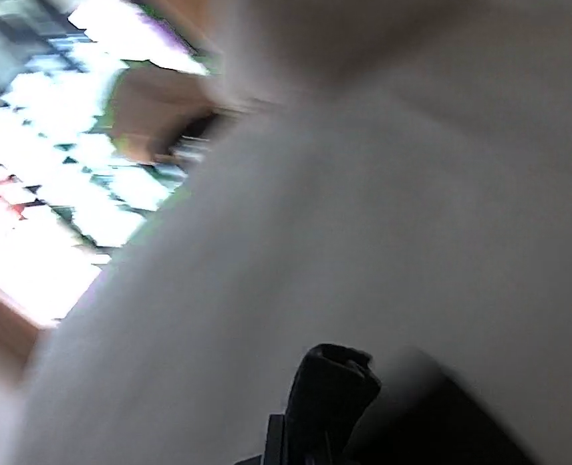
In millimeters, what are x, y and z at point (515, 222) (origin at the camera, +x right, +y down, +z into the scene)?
(175, -14, 280)

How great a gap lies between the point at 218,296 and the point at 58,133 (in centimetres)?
243.9

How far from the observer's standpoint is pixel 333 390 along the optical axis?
100 mm

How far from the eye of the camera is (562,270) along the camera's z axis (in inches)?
8.82

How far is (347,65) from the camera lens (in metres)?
0.777

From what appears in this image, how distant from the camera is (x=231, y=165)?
38.56 inches

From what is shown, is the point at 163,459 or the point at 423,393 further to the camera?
the point at 163,459

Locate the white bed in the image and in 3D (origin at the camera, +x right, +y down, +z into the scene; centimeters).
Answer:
(524, 222), at (18.0, -1.5, 27.5)

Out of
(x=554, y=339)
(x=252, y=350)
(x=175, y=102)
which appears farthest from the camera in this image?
(x=175, y=102)

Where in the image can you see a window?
(37, 175)

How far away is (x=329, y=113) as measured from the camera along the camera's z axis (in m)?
0.759

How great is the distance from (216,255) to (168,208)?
60.8cm

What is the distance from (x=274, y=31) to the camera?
2.485 feet

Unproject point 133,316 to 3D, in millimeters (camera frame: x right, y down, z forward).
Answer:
(-290, 150, 727)

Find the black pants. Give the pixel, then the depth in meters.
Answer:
[334,381], 0.100 meters

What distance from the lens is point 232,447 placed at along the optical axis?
31.0cm

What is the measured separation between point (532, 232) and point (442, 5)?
64.3cm

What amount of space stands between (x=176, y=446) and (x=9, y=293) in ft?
7.911

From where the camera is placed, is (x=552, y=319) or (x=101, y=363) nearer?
(x=552, y=319)

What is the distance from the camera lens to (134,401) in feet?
1.589
